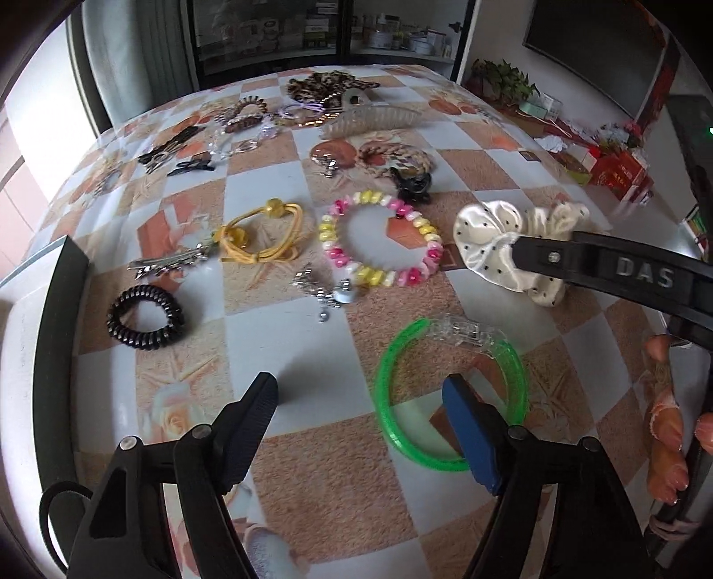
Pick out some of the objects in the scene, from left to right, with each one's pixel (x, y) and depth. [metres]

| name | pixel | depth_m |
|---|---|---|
| silver charm jewelry | [157, 267] | 0.145 |
| silver hair clip | [161, 158] | 0.208 |
| black spiral hair tie | [163, 336] | 0.119 |
| yellow hair tie | [232, 239] | 0.152 |
| silver charm jewelry | [329, 164] | 0.199 |
| silver hair clip | [344, 292] | 0.138 |
| colorful beaded bracelet | [360, 273] | 0.145 |
| black claw clip | [413, 191] | 0.169 |
| white satin scrunchie | [484, 234] | 0.154 |
| green plastic bracelet | [512, 369] | 0.126 |

